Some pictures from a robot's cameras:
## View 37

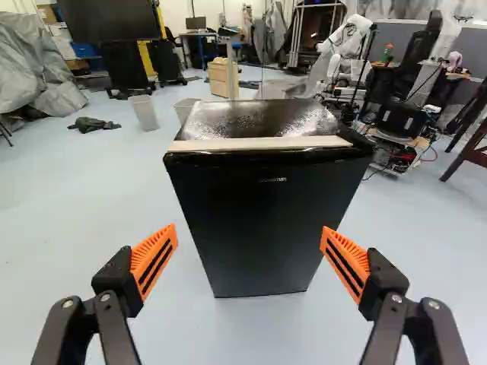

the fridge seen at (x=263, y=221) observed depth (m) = 0.54
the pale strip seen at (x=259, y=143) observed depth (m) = 0.44
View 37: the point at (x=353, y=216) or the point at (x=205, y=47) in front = point at (x=353, y=216)
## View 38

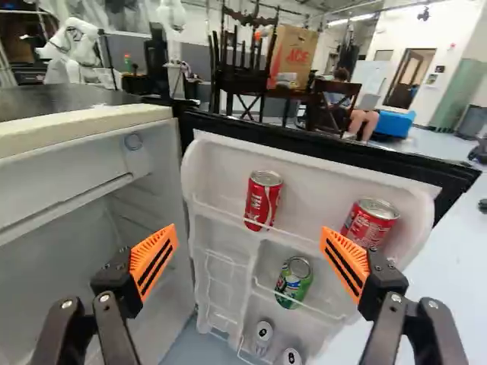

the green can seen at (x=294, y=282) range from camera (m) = 0.36
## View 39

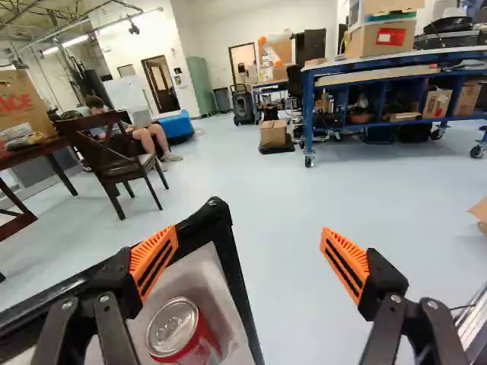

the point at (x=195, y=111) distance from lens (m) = 6.83
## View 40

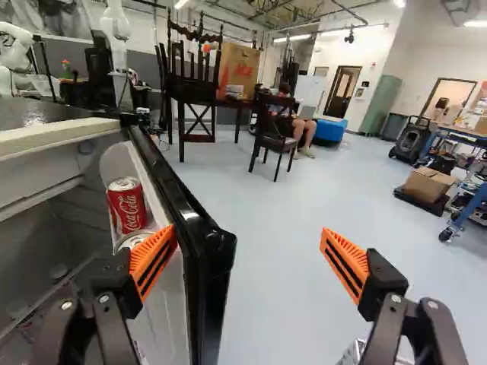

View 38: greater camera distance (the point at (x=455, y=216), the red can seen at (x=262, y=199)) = point at (x=455, y=216)
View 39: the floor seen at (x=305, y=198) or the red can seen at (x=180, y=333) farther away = floor
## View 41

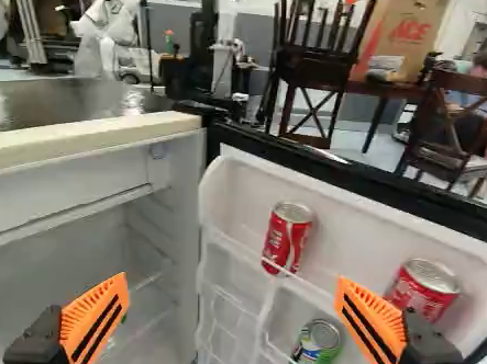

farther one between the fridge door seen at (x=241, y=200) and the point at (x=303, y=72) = point at (x=303, y=72)
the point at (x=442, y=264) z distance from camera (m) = 0.29
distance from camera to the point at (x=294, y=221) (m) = 0.34
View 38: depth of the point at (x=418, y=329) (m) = 0.10
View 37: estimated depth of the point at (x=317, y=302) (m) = 0.91
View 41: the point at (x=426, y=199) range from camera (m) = 0.29
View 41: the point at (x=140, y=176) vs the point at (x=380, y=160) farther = point at (x=380, y=160)
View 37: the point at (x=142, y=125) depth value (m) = 2.47
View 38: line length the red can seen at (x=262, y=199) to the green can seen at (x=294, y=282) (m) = 0.20
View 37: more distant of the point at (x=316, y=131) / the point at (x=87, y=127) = point at (x=87, y=127)
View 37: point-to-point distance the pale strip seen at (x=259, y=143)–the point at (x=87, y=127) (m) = 3.18
